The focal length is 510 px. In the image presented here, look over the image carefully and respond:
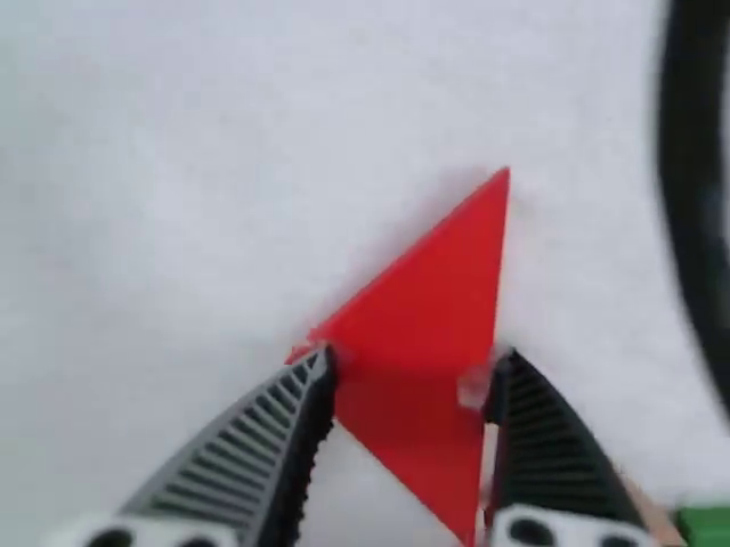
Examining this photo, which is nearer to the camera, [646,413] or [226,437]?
[226,437]

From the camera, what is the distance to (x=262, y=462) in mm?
89

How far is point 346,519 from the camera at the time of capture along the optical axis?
0.156 m

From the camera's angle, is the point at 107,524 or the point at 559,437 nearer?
the point at 107,524

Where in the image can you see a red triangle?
[427,329]

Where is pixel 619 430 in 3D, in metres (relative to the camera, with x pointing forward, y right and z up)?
(0.132, 0.065, -0.040)

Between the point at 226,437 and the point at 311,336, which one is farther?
the point at 311,336

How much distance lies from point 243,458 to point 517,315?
0.228 feet

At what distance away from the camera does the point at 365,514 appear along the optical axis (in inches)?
6.11

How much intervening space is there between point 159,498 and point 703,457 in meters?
0.132

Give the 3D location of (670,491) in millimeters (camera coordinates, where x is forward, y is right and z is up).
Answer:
(138, 82, -59)

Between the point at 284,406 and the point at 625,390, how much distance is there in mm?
84

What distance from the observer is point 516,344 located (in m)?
0.125

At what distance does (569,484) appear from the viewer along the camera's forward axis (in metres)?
0.086

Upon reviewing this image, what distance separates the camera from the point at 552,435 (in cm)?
9.6

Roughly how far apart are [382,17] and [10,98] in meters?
0.081

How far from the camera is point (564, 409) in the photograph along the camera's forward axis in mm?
101

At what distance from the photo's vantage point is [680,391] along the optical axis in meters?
0.127
